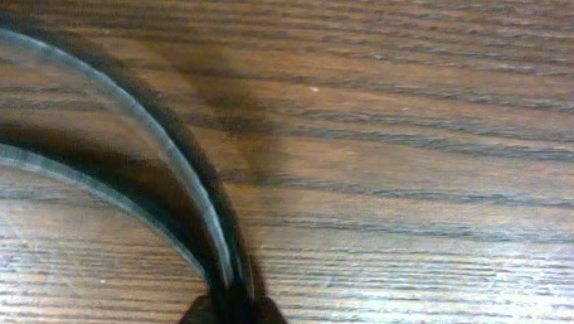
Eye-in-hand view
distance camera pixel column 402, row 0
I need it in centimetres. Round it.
9 cm
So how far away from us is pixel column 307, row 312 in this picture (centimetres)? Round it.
10 cm
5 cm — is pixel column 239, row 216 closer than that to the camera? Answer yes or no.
no
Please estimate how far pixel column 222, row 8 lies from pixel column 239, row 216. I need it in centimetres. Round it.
4 cm
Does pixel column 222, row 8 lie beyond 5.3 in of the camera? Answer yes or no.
no
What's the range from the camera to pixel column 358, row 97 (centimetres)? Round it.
9 cm
